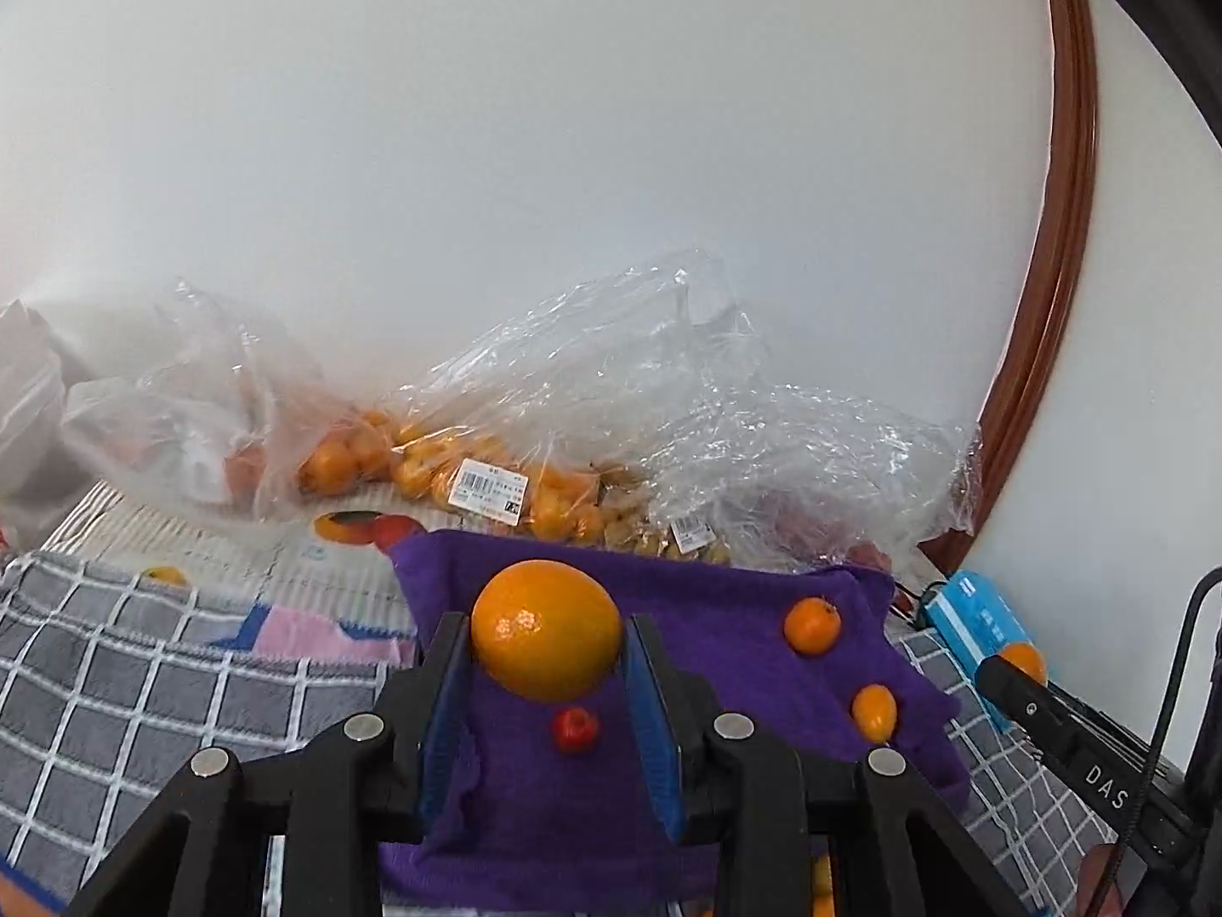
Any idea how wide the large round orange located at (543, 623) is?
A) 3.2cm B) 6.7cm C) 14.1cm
A

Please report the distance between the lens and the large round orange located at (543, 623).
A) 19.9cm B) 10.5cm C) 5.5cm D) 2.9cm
B

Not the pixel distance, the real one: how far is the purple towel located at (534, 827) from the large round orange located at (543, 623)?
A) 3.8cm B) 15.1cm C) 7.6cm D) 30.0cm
B

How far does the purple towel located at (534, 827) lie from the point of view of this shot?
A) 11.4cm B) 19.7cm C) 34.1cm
B

